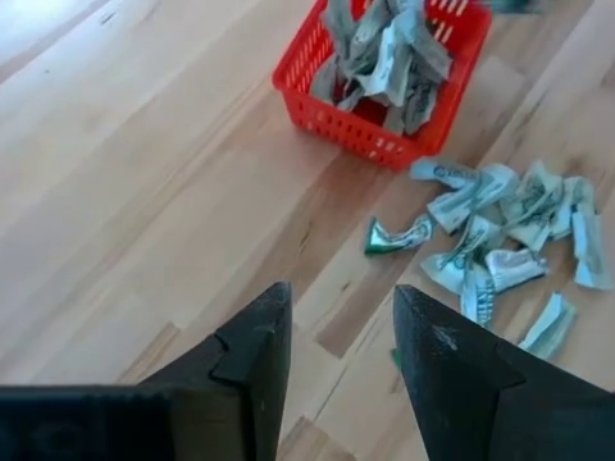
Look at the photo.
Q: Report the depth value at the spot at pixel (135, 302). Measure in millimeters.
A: 263 millimeters
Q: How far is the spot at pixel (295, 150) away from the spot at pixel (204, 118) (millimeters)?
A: 72 millimeters
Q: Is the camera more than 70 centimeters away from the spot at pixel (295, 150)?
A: Nope
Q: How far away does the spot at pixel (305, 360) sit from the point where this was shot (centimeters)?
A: 26.2 centimeters
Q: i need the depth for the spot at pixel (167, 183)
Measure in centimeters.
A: 29.0 centimeters
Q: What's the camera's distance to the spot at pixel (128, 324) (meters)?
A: 0.259 meters
